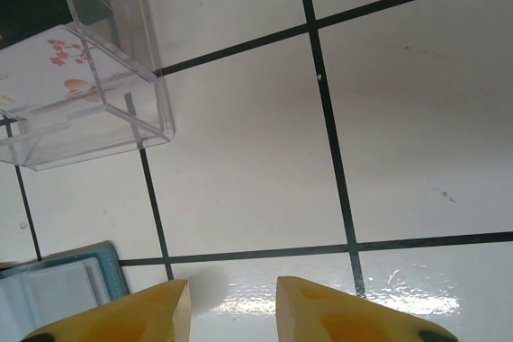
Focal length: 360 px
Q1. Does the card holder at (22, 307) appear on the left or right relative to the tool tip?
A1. left

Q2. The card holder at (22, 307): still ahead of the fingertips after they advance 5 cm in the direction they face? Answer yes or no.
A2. Yes.

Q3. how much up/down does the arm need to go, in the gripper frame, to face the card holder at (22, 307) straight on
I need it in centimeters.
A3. down 11.3

